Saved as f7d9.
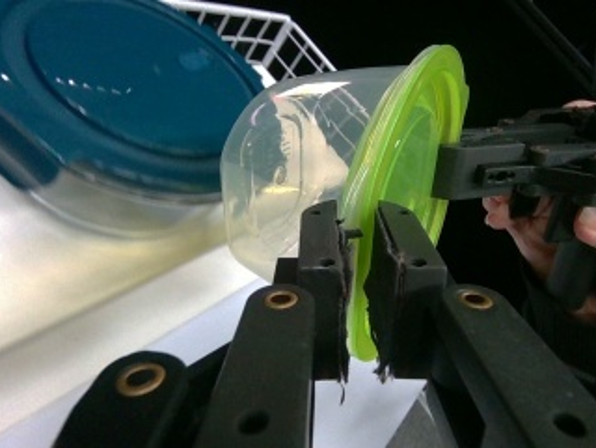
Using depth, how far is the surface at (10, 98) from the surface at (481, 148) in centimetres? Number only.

18.4

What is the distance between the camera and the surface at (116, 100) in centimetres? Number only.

18.3

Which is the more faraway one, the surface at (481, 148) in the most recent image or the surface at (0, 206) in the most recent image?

surface at (0, 206) in the most recent image

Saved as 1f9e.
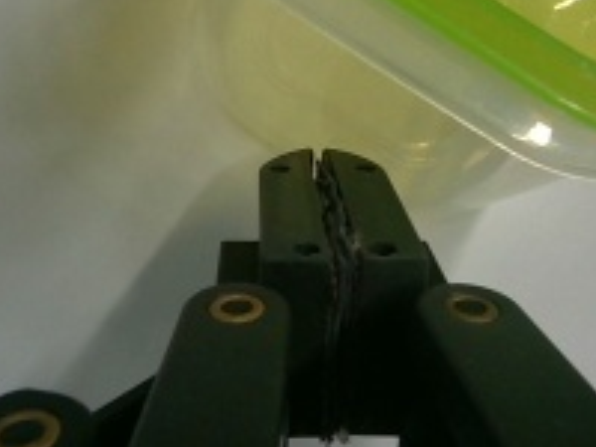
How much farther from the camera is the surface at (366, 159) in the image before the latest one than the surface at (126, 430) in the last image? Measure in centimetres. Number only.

4.5

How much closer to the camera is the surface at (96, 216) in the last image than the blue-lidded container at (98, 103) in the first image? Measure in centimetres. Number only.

6.8

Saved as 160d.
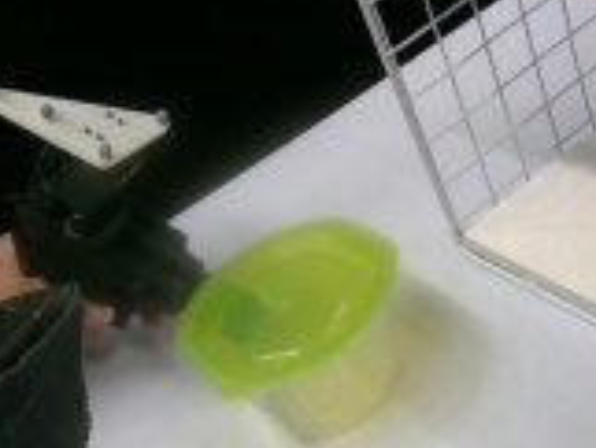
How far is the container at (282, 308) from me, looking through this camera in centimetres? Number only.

39.3

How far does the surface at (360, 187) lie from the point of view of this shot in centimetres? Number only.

53.7

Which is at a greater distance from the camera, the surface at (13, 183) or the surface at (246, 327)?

surface at (13, 183)

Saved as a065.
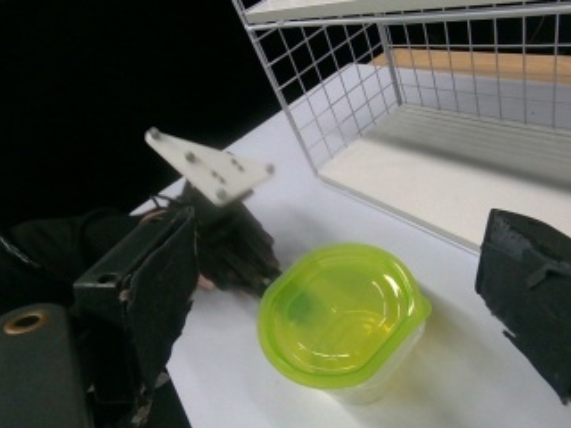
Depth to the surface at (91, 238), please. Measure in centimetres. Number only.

35.5

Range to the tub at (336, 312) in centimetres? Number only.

26.2

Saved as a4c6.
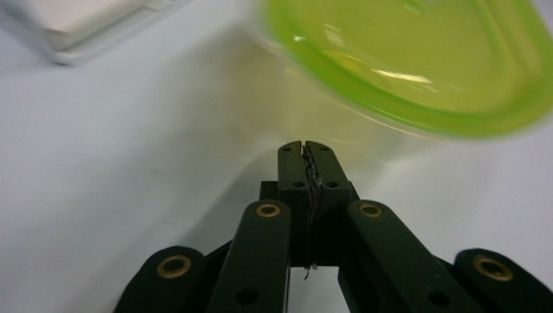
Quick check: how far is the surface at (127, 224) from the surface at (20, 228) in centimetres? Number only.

3.4

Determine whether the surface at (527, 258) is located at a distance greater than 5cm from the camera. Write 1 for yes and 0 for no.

1

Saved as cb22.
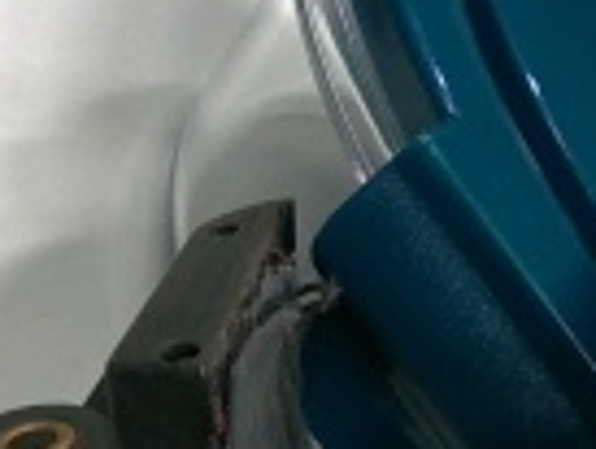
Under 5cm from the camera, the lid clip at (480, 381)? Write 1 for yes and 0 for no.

0

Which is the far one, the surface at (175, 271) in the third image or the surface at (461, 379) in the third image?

surface at (175, 271) in the third image

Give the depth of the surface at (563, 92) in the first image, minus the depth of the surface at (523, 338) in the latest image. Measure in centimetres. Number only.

85.0

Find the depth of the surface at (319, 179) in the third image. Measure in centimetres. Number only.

56.8

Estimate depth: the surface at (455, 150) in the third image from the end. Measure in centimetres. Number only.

38.2

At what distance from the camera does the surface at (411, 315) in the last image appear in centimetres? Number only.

10.3

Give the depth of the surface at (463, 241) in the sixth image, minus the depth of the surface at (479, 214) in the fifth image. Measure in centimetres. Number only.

-3.3

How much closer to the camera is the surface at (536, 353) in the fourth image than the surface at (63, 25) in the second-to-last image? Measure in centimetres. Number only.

4.4

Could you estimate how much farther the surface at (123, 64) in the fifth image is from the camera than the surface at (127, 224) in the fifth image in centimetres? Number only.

2.9

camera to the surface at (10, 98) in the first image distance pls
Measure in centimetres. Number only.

15.2

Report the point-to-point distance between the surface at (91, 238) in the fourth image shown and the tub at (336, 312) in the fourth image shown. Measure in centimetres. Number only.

23.3

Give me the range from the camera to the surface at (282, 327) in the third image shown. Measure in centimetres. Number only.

38.3

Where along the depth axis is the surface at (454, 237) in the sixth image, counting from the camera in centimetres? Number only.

10.1

